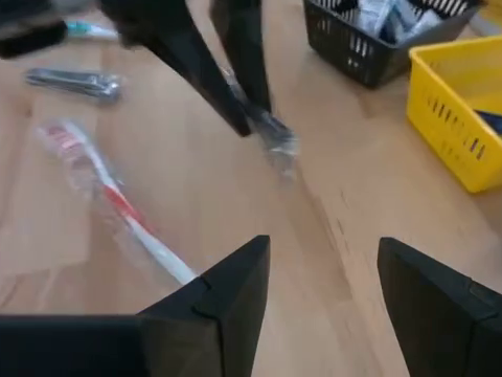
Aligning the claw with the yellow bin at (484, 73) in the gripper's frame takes 5.8 inches right and 1.9 inches up.
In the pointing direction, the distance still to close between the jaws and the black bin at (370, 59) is 8.0 inches.
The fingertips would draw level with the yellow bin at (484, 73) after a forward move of 8.3 inches.
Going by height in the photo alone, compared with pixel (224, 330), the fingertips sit higher.
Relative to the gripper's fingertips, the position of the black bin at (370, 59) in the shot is higher.
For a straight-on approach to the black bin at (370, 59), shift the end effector 1.9 inches right and 2.3 inches up.
